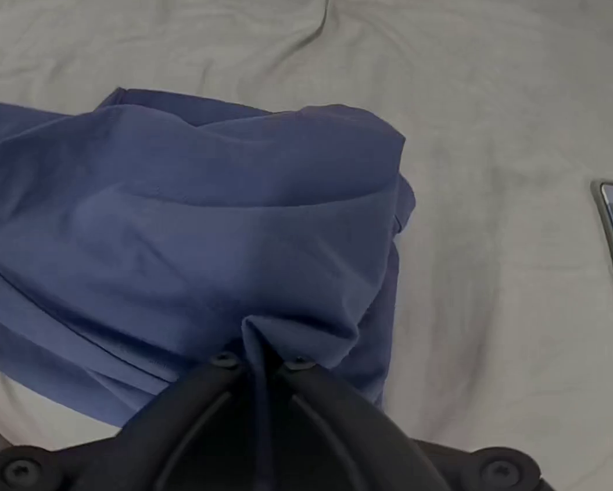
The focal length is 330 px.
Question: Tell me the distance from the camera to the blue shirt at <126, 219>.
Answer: Around 13.1 centimetres.

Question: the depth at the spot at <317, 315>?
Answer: Approximately 12.6 centimetres.

